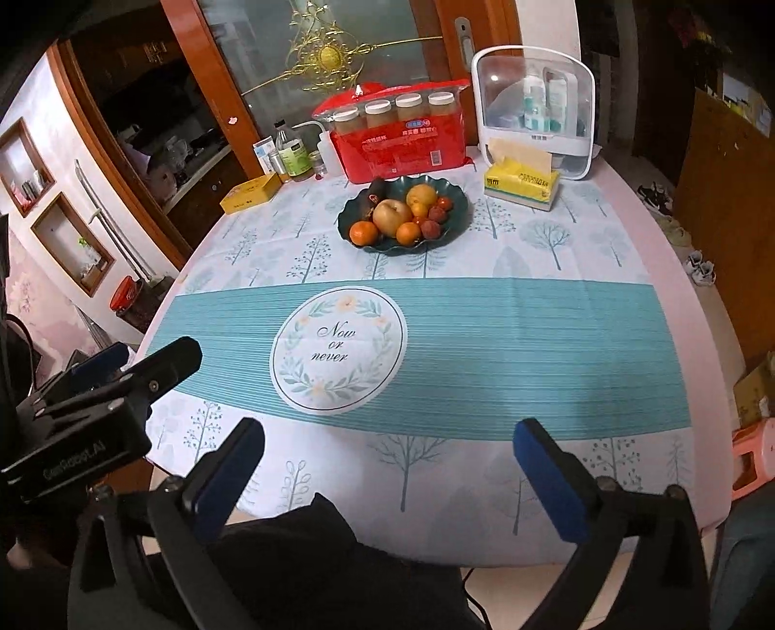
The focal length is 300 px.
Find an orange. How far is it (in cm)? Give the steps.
Position in the image: (364, 232)
Edge pixels: (349, 233), (379, 233)
Span in pixels = 379 - 349 = 30 px
Real span ~ 4.9 cm
Depth = focal length * real span / span in pixels = 300 * 4.9 / 30 = 49.0 cm
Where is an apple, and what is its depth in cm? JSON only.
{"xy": [391, 213], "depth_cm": 44.8}
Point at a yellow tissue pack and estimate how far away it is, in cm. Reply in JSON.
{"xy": [509, 180], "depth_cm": 46.0}
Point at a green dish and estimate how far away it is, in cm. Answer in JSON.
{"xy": [456, 222], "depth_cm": 46.5}
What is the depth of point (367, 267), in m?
0.473
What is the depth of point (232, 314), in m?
0.497
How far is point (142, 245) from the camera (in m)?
1.152
